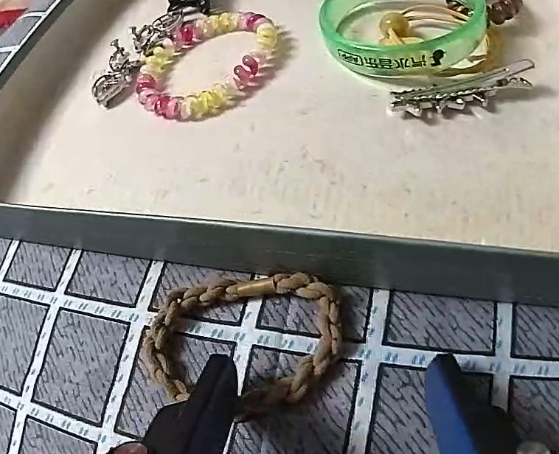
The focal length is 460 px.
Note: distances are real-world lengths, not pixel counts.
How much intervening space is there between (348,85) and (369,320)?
99mm

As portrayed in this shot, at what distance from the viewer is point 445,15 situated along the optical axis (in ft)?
0.627

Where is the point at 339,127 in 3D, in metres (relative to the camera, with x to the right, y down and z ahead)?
(0.022, -0.038, 0.169)

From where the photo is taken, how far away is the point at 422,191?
149mm

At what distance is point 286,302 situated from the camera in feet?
0.460

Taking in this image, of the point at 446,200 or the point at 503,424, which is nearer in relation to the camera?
the point at 503,424

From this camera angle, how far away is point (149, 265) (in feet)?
0.520

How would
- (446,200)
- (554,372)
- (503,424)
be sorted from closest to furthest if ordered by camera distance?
(503,424), (554,372), (446,200)

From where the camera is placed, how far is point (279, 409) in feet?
0.405

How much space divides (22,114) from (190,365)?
171mm

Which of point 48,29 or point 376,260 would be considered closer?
point 376,260

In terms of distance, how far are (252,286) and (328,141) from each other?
6.3 cm

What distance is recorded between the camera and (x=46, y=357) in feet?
0.484

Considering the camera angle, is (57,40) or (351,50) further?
(57,40)

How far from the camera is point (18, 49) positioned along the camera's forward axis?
0.203m

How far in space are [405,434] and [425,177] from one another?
86 mm

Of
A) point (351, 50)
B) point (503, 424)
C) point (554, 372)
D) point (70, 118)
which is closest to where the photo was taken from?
point (503, 424)

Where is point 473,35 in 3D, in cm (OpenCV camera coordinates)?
(7.6, -7.9, 16.0)

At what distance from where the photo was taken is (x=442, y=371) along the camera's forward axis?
4.02 inches

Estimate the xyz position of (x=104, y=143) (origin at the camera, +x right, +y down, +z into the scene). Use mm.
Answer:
(-79, -38, 192)

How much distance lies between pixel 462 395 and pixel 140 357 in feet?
0.330

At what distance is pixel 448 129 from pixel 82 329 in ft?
0.503

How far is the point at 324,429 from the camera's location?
0.388ft
